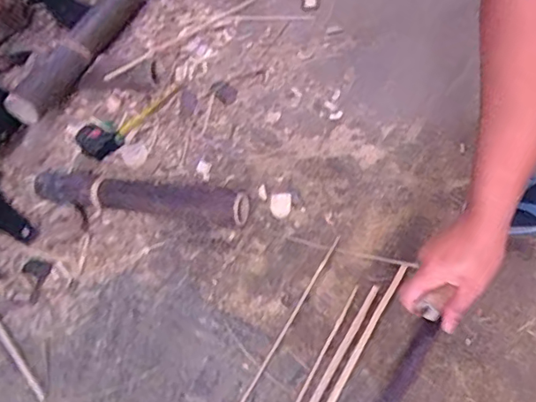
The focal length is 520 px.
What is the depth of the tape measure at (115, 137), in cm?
110.8
